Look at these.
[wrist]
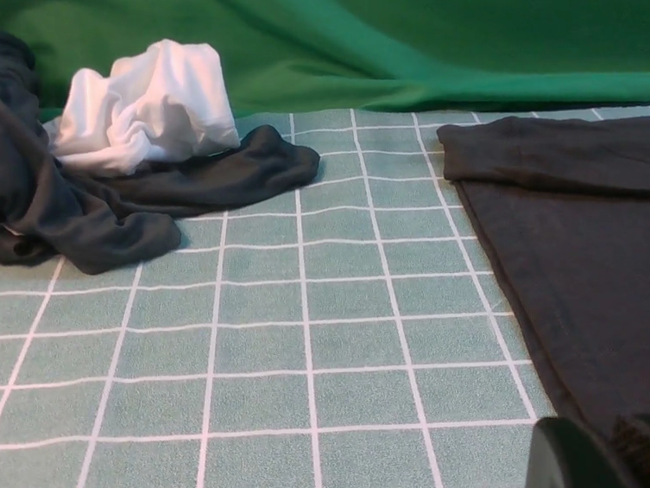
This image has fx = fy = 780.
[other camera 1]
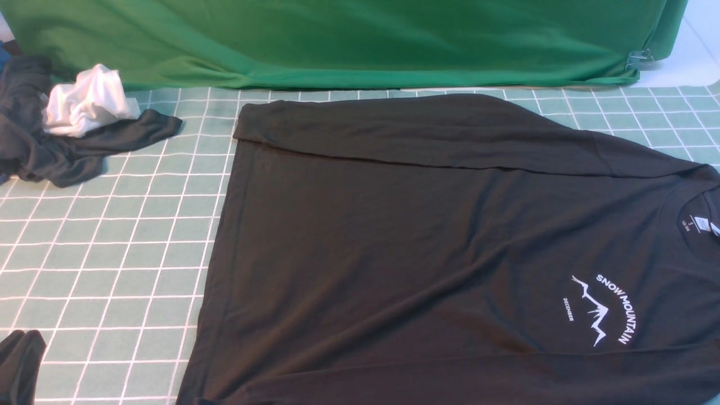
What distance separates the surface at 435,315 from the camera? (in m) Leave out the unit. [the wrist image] 0.406
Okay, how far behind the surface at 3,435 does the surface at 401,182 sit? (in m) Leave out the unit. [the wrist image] 0.202
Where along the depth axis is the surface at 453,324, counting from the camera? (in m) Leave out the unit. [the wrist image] 0.398
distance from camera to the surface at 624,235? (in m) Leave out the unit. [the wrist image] 0.464
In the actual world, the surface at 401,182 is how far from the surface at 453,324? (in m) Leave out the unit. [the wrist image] 0.160
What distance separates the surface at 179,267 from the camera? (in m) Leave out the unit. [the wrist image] 0.448
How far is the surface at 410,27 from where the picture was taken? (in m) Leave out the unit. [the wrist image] 0.616
